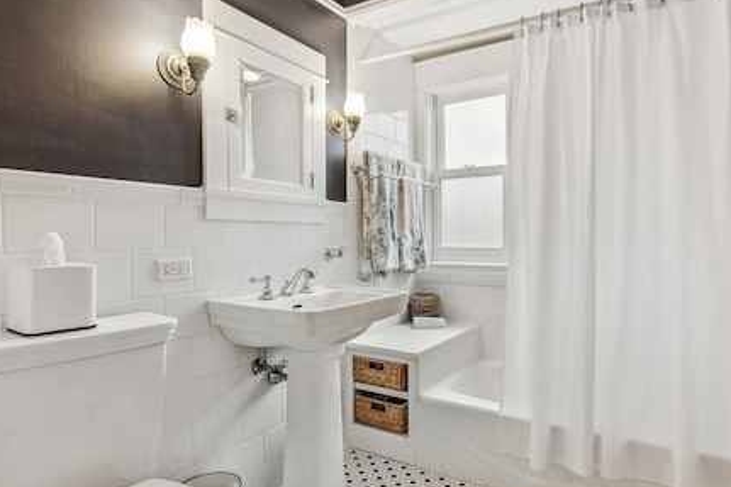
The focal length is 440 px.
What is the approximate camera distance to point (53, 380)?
3.72 feet

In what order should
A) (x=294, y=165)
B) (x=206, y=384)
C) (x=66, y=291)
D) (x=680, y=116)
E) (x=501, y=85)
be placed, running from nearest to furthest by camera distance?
1. (x=66, y=291)
2. (x=680, y=116)
3. (x=206, y=384)
4. (x=294, y=165)
5. (x=501, y=85)

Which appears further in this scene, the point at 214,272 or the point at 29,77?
the point at 214,272

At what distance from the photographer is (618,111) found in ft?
5.01

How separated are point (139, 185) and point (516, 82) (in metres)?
1.48

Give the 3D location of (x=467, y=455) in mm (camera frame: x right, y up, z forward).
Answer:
(471, -956, 1922)

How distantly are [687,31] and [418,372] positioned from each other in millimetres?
1757

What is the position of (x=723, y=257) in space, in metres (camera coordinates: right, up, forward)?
(1.24, -0.05, 1.35)

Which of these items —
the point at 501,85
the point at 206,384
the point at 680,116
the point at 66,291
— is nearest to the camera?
the point at 66,291

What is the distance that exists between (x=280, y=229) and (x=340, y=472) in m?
1.02

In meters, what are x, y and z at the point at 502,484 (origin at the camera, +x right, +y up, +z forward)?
(0.61, -1.05, 1.84)

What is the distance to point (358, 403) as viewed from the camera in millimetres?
2284

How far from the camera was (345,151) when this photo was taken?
7.69 feet

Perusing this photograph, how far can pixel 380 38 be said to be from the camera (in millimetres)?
2589

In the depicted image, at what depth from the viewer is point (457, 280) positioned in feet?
9.13

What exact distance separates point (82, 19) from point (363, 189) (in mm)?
1356

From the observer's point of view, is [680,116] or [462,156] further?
[462,156]

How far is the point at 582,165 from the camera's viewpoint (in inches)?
63.0

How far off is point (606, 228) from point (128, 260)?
1.66 meters

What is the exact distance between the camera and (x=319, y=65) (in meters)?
2.16

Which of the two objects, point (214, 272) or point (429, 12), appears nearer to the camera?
point (214, 272)

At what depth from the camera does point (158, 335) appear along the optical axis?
4.28 ft

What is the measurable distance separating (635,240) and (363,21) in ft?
5.81
